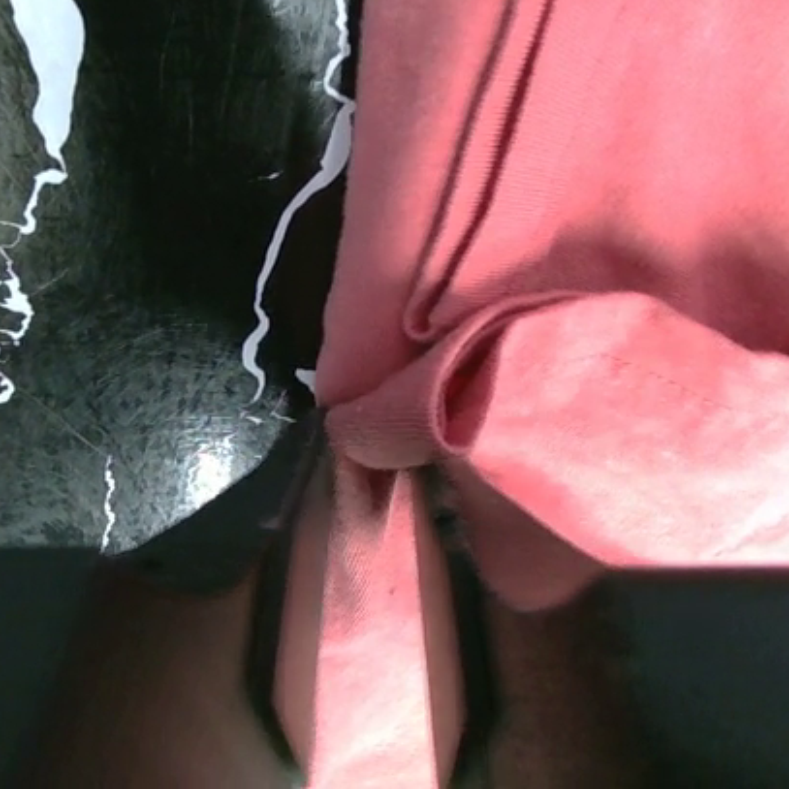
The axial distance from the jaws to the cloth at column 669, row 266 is 24 millimetres.
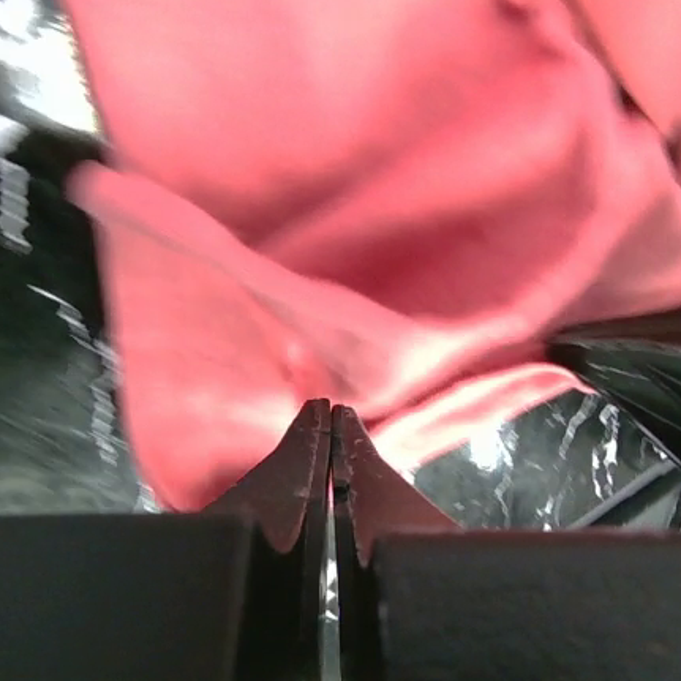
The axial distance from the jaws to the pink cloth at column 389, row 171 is 71 millimetres.
